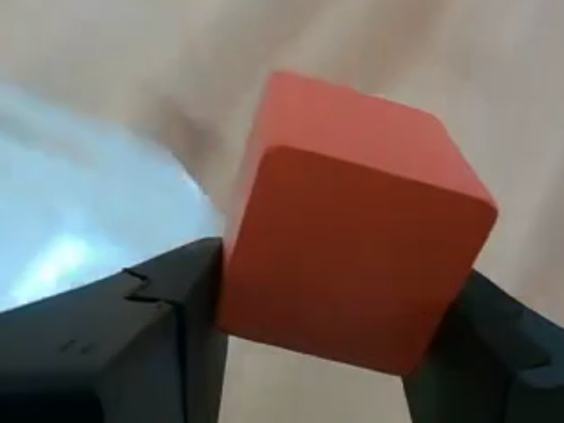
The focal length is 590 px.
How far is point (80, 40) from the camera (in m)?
0.263
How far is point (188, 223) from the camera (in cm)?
24.1
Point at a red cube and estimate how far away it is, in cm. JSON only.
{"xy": [351, 223], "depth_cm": 7.3}
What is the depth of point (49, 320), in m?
0.060
